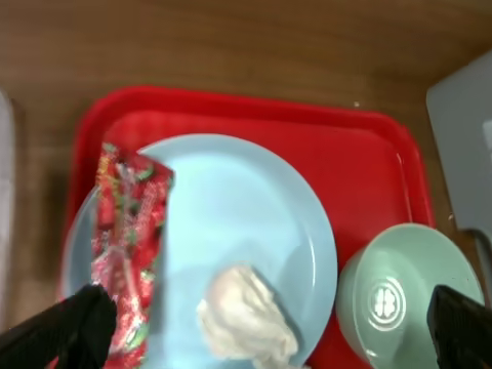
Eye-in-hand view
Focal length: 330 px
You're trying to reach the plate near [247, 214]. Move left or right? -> left
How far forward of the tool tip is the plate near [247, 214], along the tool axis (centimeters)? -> 15.7 centimeters
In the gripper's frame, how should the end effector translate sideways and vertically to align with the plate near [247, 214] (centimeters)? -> left 1.9 centimeters, down 6.5 centimeters
